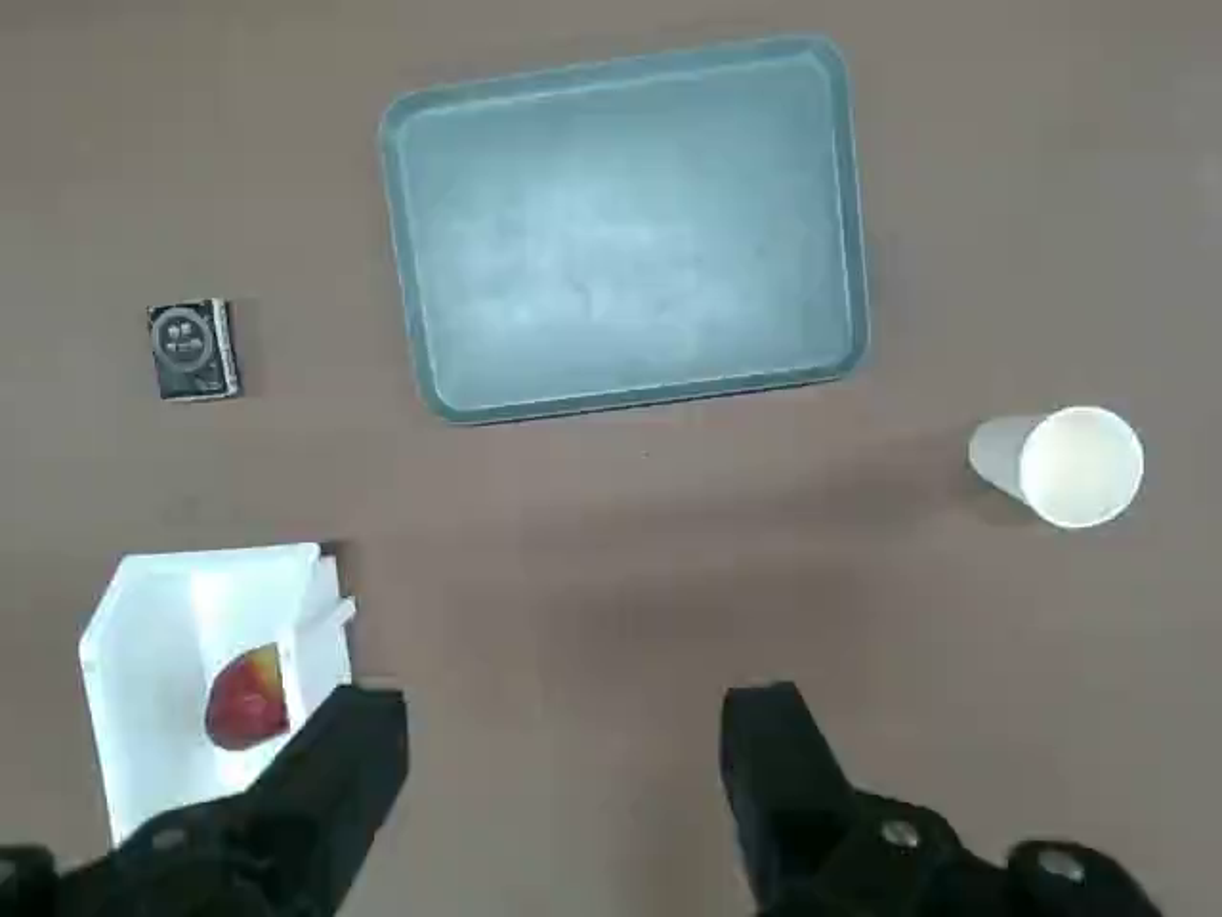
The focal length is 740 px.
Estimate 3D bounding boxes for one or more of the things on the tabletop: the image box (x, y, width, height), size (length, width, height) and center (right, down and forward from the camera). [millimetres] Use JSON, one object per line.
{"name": "white cup", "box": [968, 407, 176, 122], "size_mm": [77, 75, 106], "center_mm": [306, 0, 521]}

